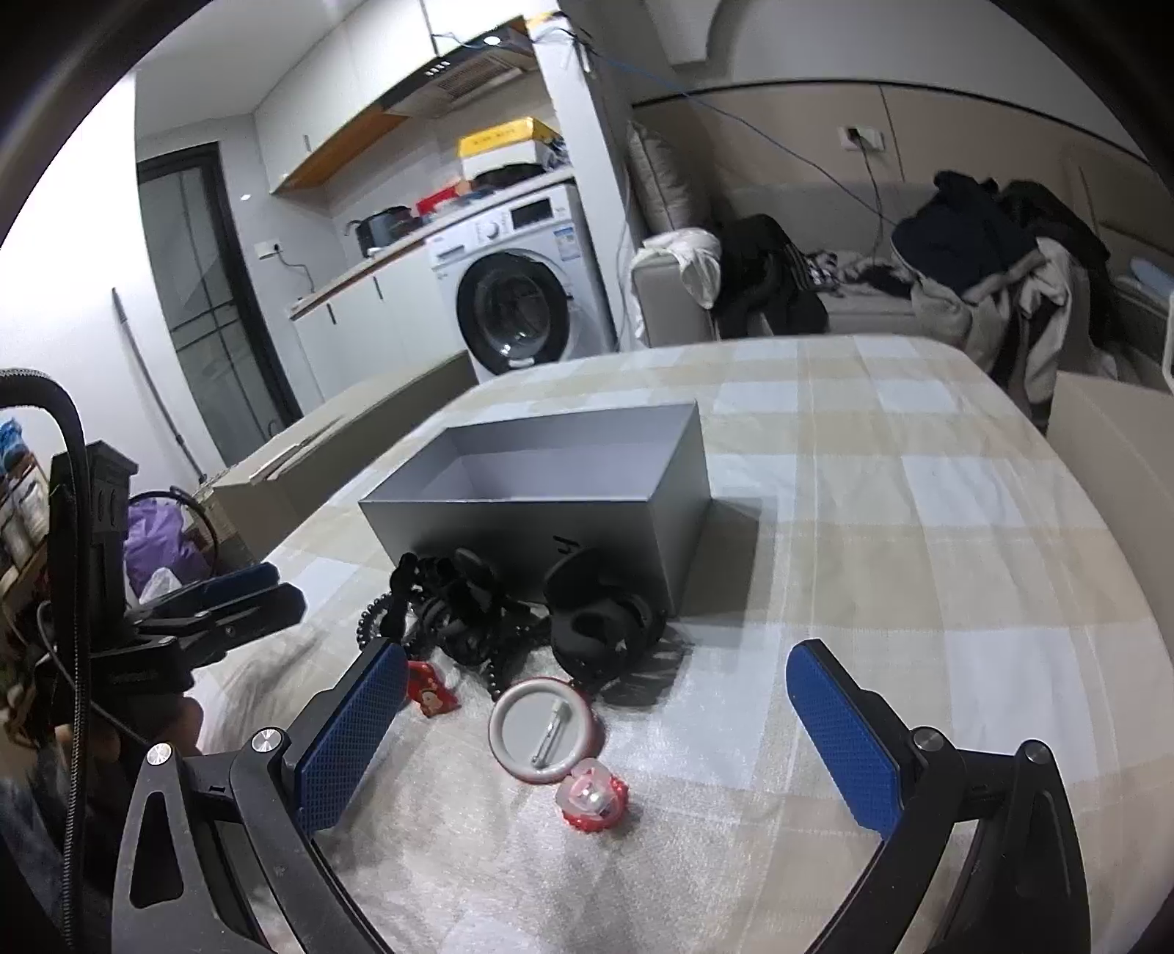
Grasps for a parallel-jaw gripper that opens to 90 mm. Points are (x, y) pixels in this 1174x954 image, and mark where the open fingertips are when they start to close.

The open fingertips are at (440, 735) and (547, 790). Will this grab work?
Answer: No

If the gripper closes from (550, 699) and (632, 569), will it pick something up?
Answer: No

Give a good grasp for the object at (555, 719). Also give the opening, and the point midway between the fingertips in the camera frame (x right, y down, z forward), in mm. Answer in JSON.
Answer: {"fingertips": [[525, 619], [653, 684]], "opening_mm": 70, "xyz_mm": [-7, 55, 173]}

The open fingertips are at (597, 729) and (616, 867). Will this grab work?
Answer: No

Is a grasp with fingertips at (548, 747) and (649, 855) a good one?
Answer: No

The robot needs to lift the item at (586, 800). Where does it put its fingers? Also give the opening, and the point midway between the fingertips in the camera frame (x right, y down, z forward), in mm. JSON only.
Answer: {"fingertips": [[541, 834], [643, 762]], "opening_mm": 45, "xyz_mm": [-2, 101, 134]}

